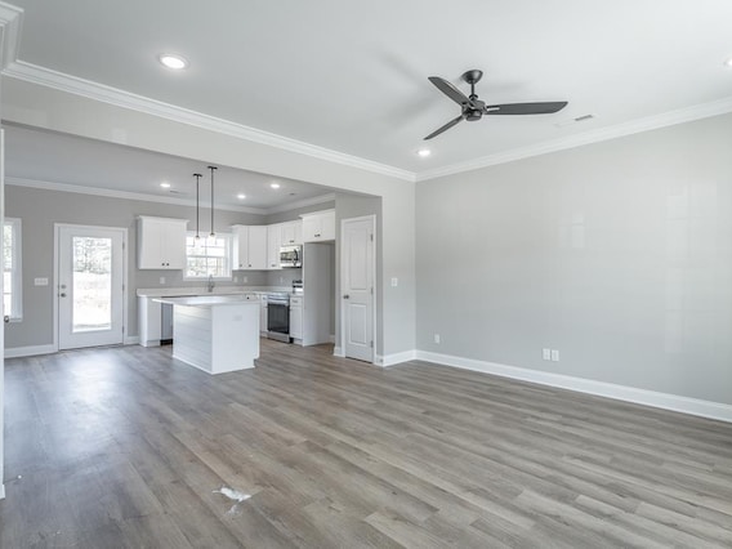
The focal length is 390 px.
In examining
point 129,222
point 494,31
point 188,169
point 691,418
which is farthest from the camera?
point 129,222

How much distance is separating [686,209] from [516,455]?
2.91 metres

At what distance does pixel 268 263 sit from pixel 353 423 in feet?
19.4

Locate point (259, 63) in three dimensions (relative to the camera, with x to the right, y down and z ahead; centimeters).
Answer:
(-78, -155, 288)

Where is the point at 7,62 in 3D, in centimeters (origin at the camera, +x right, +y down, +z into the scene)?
(-251, -148, 274)

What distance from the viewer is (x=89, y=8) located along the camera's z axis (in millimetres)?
2262

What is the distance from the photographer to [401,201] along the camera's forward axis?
19.5ft

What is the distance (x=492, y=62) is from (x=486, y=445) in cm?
290

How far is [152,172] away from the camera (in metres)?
5.75

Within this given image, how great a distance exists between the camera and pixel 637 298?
402 cm

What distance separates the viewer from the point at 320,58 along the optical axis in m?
2.81

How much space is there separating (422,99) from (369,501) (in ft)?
10.3

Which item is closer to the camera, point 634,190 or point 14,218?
point 634,190

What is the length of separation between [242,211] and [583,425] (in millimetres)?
7617

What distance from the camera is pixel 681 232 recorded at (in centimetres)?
377

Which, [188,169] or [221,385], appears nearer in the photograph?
[221,385]

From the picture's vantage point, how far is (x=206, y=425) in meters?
3.44

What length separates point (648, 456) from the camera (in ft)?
9.36

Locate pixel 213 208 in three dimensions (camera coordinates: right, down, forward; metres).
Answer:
(-3.18, -1.38, 8.16)

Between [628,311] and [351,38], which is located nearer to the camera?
[351,38]

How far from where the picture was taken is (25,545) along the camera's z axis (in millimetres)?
1915

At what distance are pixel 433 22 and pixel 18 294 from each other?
24.0 ft

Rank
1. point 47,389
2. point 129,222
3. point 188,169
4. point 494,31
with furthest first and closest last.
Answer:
point 129,222
point 188,169
point 47,389
point 494,31
